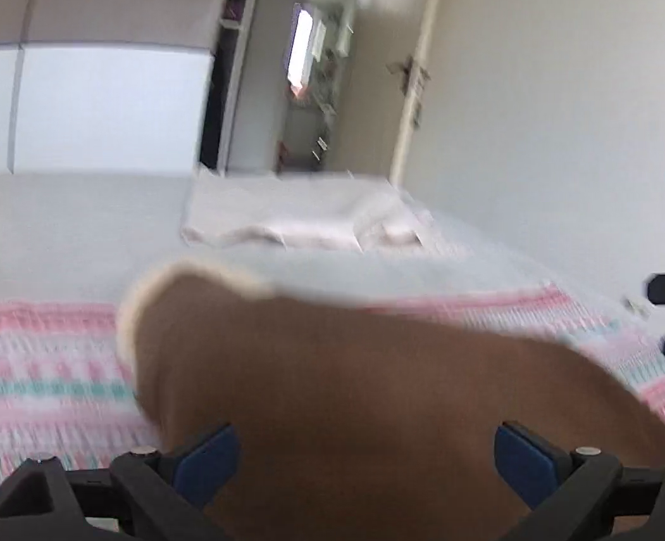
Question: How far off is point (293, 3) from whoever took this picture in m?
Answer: 3.45 metres

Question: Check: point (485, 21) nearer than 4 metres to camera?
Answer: yep

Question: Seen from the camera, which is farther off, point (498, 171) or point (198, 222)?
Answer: point (498, 171)

